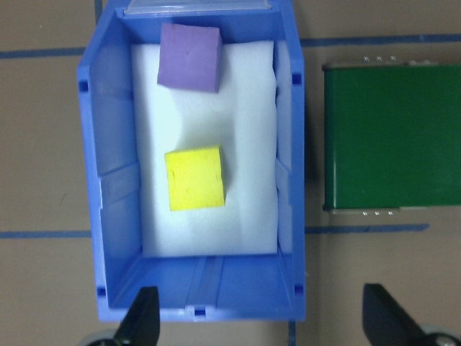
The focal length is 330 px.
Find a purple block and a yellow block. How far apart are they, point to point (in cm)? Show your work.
Purple block: at (189, 57), depth ≈ 35.8 cm
Yellow block: at (195, 179), depth ≈ 35.3 cm
Offset across the image ≈ 13.1 cm
Depth offset = 35.8 - 35.3 = 0.5 cm
Distance = √(offset across the image² + depth offset²) = √(13.1² + 0.5²) = 13.1 cm
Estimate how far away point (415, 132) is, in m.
0.357
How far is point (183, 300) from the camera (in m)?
0.336
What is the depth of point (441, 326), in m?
0.461
